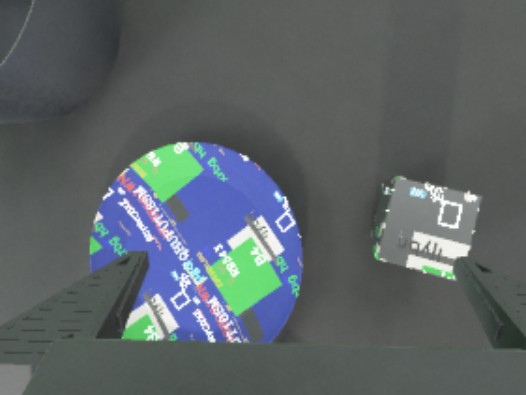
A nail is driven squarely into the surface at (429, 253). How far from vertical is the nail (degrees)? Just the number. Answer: 0
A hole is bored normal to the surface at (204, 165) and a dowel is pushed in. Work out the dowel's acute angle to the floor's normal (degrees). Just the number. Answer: 25
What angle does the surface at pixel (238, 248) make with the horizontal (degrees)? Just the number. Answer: 0
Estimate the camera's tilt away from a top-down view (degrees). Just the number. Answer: 13
